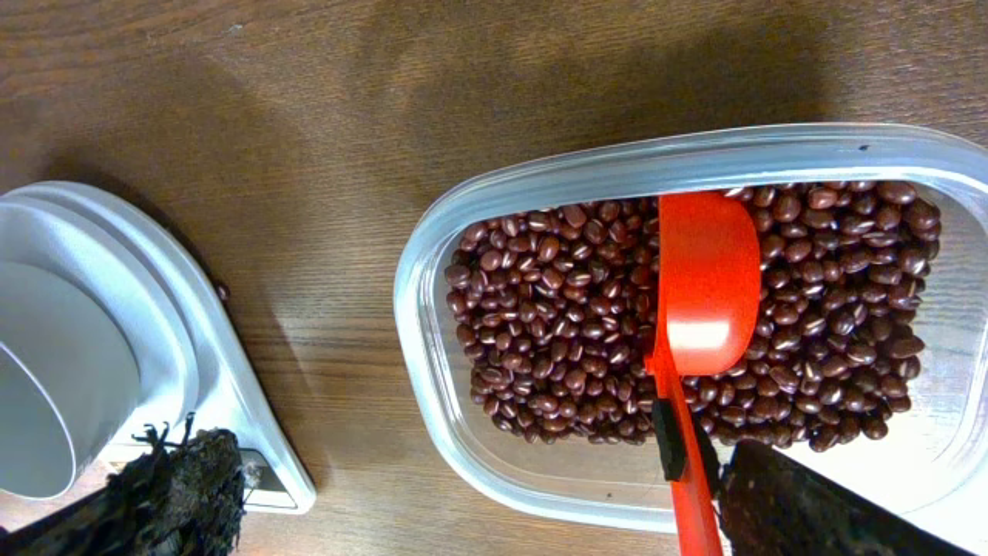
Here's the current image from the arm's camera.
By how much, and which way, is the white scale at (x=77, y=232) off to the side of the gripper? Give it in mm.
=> Something like 189 mm left.
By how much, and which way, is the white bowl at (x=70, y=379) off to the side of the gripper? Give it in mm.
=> Something like 180 mm left.
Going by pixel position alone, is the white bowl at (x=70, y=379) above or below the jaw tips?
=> In the photo, the white bowl at (x=70, y=379) is above the jaw tips.
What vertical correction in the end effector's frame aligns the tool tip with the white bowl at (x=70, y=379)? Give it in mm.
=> Shift 57 mm down.
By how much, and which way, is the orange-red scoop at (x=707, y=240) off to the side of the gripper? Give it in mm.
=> Something like 57 mm right.
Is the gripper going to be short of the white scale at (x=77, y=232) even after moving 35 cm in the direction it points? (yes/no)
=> no
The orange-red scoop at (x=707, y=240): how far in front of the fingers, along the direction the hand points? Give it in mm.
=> Roughly 52 mm ahead of the tips.
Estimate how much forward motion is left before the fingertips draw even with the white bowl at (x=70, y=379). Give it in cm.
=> Roughly 10.2 cm.
